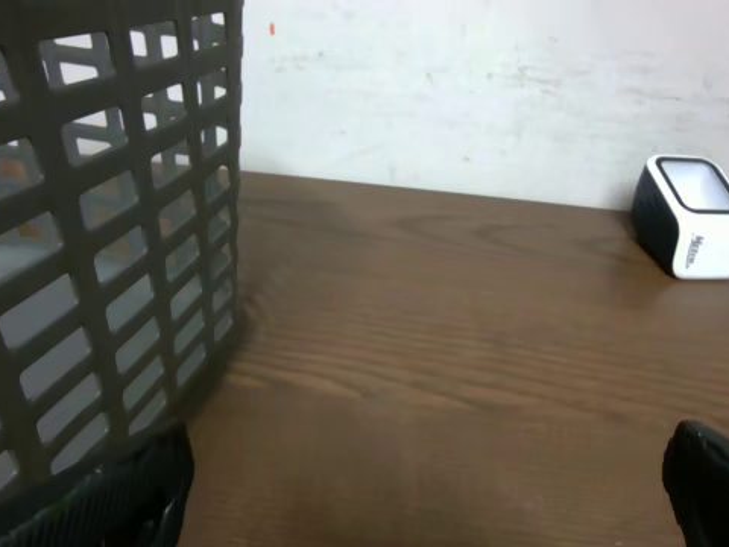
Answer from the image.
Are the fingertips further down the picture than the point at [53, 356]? yes
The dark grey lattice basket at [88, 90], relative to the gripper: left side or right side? left
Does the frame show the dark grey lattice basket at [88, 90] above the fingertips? yes
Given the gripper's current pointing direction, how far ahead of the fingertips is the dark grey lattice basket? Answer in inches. 3.4
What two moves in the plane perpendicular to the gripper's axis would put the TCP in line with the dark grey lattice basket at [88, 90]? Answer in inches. left by 4.0, then up by 2.3
